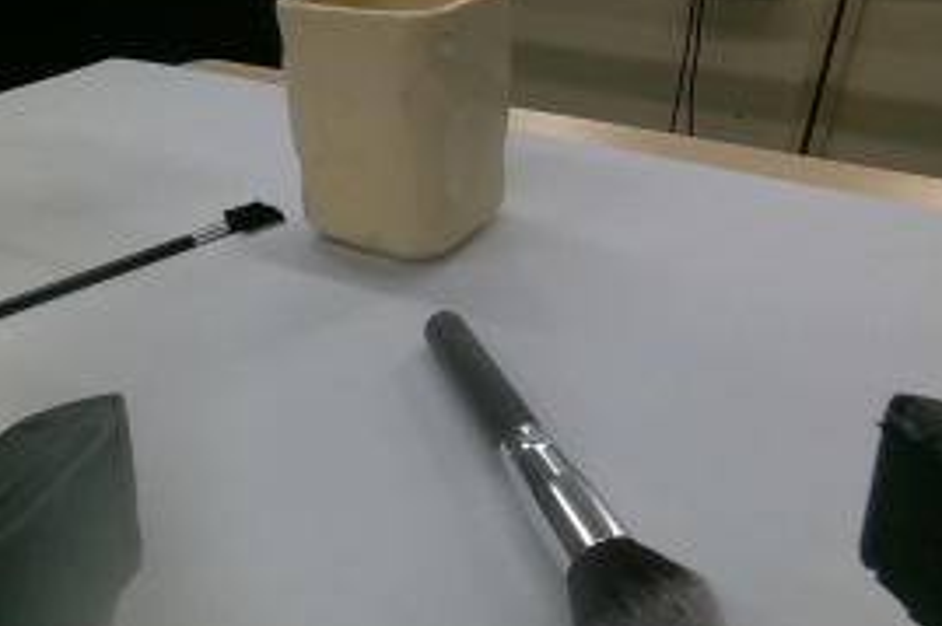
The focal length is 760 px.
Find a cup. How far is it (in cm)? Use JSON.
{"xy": [390, 33], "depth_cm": 28.6}
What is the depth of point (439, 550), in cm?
21.4
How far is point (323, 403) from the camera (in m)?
0.27
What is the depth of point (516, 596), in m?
0.20
